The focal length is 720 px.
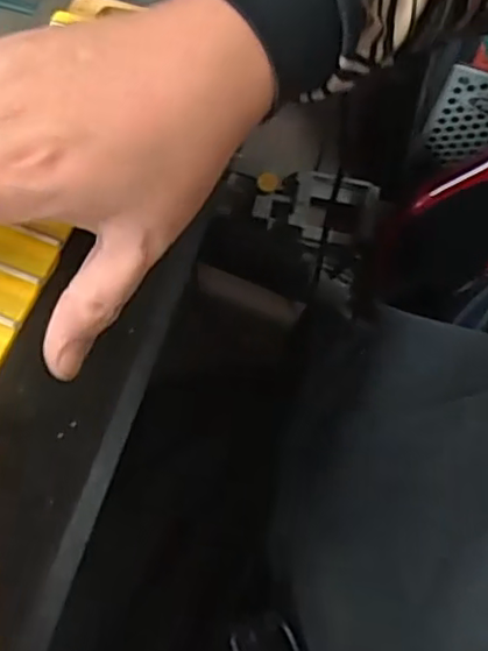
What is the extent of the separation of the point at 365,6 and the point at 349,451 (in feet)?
0.736

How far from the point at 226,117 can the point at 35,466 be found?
178mm

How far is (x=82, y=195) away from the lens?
260 millimetres

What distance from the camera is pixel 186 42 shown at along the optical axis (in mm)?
267

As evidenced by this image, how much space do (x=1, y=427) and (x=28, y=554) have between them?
0.176 ft

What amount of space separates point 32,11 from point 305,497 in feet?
1.143

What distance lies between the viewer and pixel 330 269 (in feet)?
2.590

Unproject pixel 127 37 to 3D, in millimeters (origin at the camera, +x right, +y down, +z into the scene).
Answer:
(-46, -115, 269)

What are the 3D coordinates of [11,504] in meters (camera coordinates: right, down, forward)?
(-0.103, 0.076, 0.321)

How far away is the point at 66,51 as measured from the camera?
0.264 m

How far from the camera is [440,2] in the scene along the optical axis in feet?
1.092

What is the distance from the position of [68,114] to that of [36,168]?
0.024m

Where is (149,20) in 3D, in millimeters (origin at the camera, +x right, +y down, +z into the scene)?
(-38, -125, 273)

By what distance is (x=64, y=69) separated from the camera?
0.854 feet

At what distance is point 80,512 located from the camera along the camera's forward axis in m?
0.332

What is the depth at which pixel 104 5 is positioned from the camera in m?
0.385

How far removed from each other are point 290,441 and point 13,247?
26.5 centimetres

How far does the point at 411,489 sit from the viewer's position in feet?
1.126
